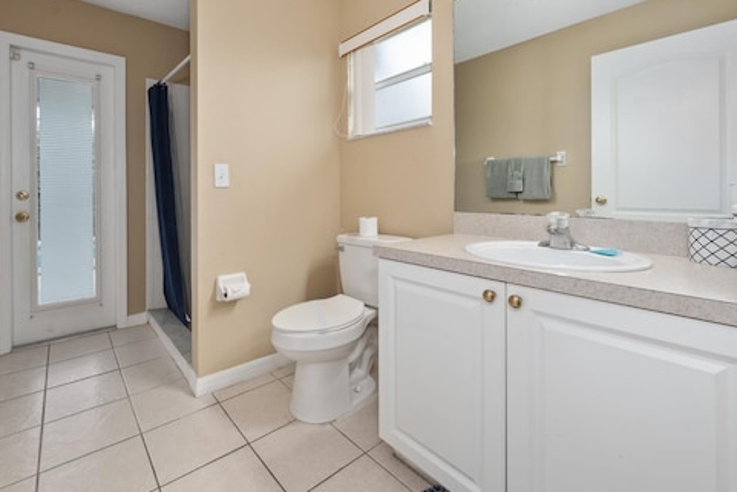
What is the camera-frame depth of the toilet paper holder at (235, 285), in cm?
182.3
